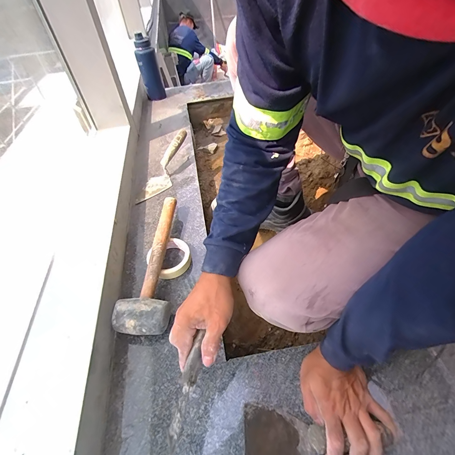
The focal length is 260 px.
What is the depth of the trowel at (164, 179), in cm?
78.2
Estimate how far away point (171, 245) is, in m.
0.566
